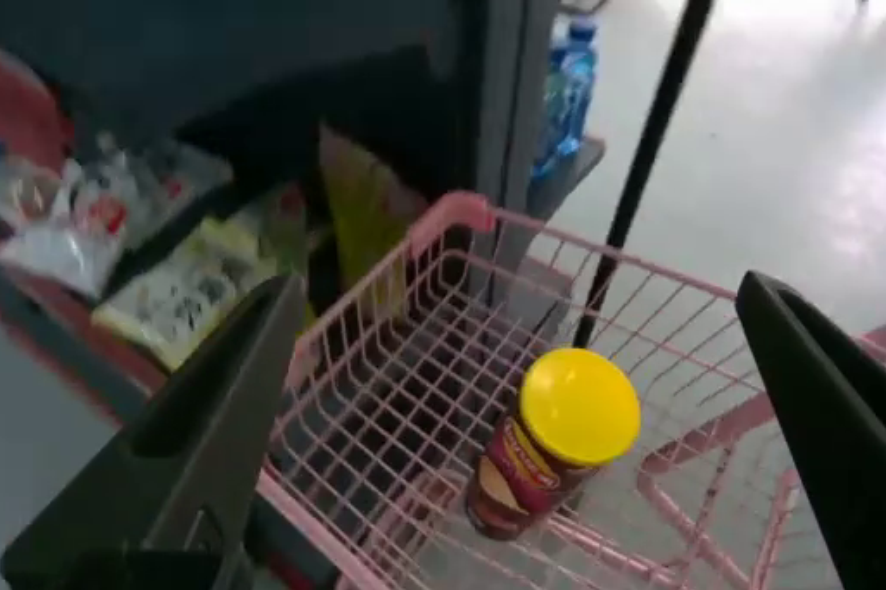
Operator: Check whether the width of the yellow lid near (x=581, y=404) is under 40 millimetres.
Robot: Nope
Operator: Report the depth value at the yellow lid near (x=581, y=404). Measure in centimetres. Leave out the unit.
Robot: 33.1
